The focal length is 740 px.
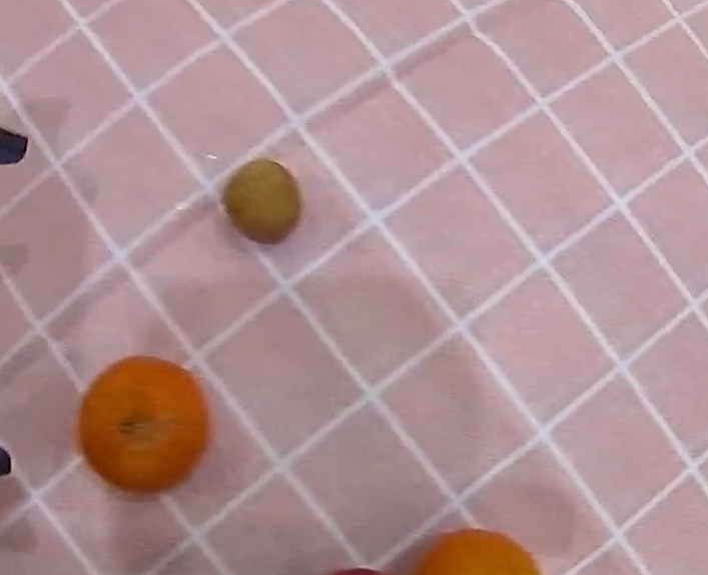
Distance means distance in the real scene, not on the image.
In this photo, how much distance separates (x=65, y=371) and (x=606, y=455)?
193 mm

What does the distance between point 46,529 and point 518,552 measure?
0.536 ft

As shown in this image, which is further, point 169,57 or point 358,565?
point 169,57

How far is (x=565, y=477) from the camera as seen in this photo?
0.249 m

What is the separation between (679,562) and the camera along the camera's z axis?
24.4 centimetres

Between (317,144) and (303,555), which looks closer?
(303,555)

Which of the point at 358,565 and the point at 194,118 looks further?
the point at 194,118

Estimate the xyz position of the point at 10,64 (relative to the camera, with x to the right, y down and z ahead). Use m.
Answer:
(-0.137, -0.094, 0.272)

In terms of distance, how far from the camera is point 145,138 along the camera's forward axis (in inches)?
10.47

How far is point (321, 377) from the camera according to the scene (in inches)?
9.96

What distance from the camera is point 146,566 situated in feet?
0.790

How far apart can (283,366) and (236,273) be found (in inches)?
1.41

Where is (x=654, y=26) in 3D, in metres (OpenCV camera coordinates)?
(0.118, -0.112, 0.280)

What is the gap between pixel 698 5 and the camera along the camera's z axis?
28.3cm

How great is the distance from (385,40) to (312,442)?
0.149 m

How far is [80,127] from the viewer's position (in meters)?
0.267

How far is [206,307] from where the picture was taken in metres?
0.256

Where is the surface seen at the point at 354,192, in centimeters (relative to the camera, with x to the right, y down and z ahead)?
(0.0, -3.3, 26.4)

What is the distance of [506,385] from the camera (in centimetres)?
25.4

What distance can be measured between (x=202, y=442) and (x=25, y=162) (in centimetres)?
13.0

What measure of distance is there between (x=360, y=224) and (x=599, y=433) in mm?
111
